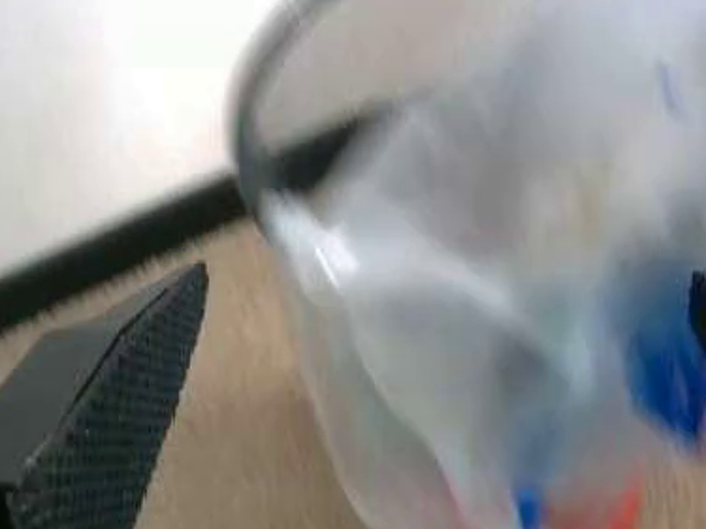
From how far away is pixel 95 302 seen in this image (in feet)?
2.09

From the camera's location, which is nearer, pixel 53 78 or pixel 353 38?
pixel 353 38

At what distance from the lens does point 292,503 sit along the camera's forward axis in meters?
0.48

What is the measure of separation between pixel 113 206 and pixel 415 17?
14.53 inches

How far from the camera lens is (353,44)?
356 millimetres

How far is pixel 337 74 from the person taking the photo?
0.36m

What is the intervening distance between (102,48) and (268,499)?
0.32 metres

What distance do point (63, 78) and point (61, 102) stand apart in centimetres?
1.8

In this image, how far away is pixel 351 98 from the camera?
371mm

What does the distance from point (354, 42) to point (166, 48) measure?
259mm

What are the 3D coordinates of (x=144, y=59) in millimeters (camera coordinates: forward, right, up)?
(551, -181, 134)

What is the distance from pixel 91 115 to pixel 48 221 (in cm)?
9.7

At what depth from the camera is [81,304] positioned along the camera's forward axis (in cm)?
64.1

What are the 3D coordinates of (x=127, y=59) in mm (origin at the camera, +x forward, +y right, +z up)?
(547, -194, 133)

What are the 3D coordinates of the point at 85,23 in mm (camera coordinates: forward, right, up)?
(524, -220, 149)

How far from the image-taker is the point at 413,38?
1.248 ft

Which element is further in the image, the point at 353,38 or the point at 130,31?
the point at 130,31

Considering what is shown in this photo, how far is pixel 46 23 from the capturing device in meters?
0.52

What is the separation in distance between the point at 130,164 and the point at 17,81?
10.5 centimetres

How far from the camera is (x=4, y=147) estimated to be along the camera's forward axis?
55.8 centimetres
